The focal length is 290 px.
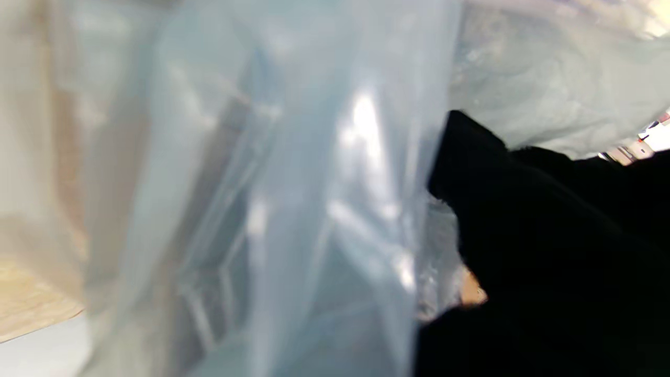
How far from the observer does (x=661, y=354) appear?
4.1cm

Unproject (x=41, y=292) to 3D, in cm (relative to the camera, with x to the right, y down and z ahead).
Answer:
(-18.8, 6.7, 18.0)

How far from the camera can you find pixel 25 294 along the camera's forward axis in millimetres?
173

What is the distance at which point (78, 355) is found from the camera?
23.9 cm

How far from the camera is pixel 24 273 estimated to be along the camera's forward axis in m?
0.155

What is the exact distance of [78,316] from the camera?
0.243 m

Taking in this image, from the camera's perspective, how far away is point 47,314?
21.1 centimetres

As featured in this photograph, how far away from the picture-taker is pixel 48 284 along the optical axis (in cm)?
17.5

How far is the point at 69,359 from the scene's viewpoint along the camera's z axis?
236mm

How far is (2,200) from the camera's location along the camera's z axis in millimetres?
106
